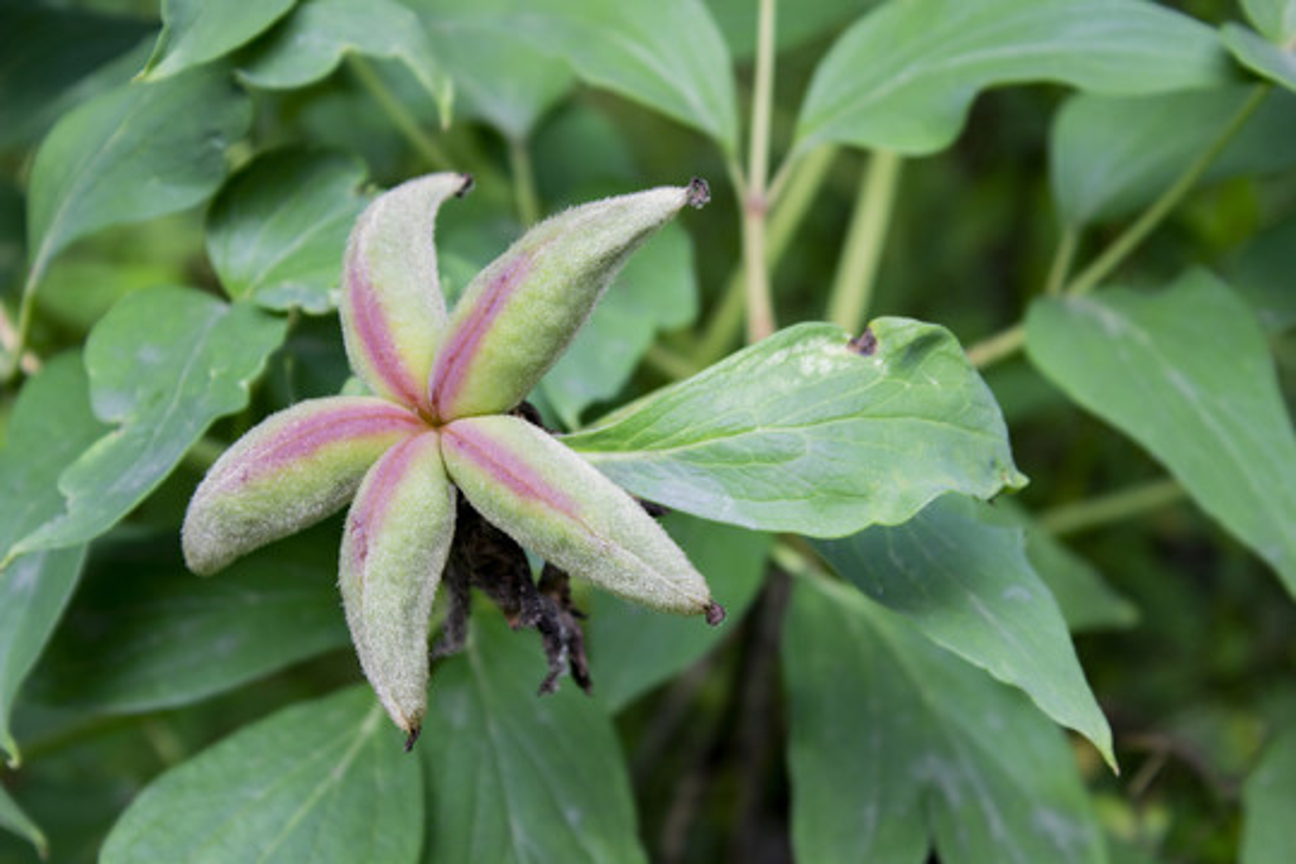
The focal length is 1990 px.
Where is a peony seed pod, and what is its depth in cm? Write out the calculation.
Pixel: (397, 572)
Edges: (406, 440), (406, 747)
Apparent size = 747 − 440 = 307 px
True size ≈ 3.5 cm
Depth = focal length × true size ÷ apparent size = 1990 × 3.5 ÷ 307 = 22.7 cm
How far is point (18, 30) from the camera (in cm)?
35.3
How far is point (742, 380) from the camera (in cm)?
23.8
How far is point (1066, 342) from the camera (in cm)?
31.4
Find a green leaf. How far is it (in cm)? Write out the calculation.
Pixel: (814, 430)
Edges: (570, 445), (1002, 421)
Apparent size = √((1002 − 570)² + (445 − 421)²) = 433 px
True size ≈ 5.1 cm
Depth = focal length × true size ÷ apparent size = 1990 × 5.1 ÷ 433 = 23.4 cm
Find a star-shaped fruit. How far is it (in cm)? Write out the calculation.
Pixel: (447, 433)
Edges: (346, 615), (615, 198)
Apparent size = √((615 − 346)² + (615 − 198)²) = 496 px
True size ≈ 5.7 cm
Depth = focal length × true size ÷ apparent size = 1990 × 5.7 ÷ 496 = 22.9 cm
